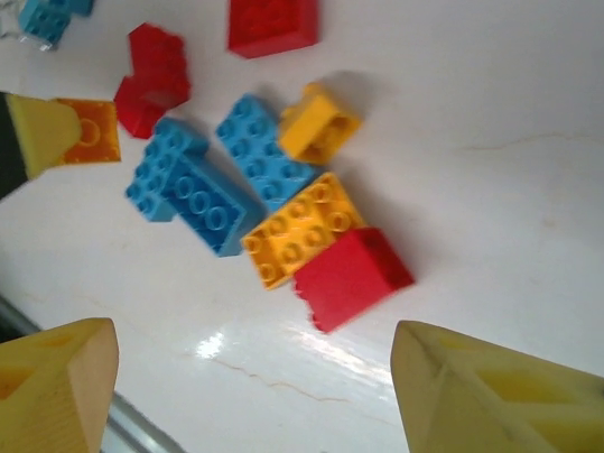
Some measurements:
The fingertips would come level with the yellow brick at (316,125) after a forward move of 124 millimetres.
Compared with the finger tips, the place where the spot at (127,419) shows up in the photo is lower.
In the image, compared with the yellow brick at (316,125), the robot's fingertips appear lower.
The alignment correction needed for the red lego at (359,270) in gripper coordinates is 44 millimetres right and 43 millimetres down.
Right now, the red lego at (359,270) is 101 millimetres from the gripper tips.
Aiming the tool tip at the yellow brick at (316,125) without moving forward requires 28 millimetres right and 6 millimetres up.
